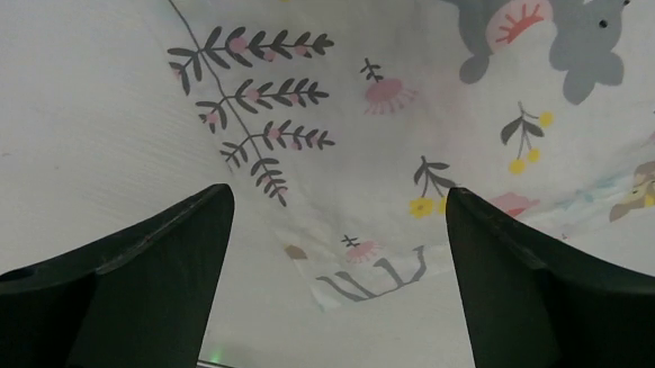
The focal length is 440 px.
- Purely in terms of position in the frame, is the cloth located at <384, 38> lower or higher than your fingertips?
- The cloth located at <384, 38> is higher in the frame.
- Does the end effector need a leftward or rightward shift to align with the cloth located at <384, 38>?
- For the cloth located at <384, 38>, it's right.
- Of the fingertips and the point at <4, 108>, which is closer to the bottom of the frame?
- The fingertips are nearer the bottom of the frame than the point at <4, 108>.
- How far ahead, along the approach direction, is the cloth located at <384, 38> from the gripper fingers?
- That'd be 0.075 m.
